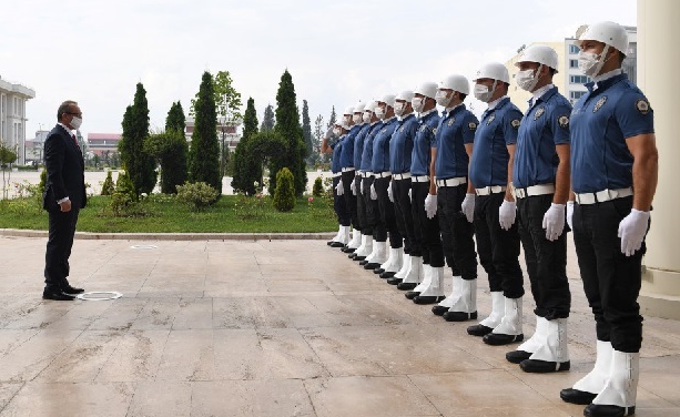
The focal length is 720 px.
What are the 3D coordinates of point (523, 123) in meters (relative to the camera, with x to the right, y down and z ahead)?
(1.38, -0.64, 5.41)

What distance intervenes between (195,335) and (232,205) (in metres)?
16.6

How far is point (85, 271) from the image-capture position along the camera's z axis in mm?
10344

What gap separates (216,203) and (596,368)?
19335mm

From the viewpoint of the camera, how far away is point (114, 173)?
2662 inches

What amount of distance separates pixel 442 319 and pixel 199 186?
47.4 ft

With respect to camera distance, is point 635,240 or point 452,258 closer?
point 635,240

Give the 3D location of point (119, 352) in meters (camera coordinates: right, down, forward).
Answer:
(-1.74, 1.13, 5.69)

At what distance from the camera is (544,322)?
5.35 m

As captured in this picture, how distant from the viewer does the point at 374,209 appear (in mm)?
10905

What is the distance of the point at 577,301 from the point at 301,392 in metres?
4.68

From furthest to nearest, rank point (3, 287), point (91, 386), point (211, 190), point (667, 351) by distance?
point (211, 190)
point (3, 287)
point (667, 351)
point (91, 386)

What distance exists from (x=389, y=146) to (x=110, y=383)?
5.51m

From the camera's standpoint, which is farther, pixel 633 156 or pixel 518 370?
pixel 518 370

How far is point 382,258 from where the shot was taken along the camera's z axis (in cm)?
1097

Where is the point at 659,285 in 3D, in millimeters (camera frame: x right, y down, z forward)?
(3210, 774, 7227)

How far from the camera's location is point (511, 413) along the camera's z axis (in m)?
4.23

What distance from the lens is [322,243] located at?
14.5 meters

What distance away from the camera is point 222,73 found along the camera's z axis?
33.4 meters

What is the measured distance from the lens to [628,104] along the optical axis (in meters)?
4.11

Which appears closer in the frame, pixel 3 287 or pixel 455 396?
pixel 455 396

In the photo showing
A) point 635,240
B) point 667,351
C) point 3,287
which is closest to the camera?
point 635,240

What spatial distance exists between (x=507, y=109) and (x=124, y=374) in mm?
3678
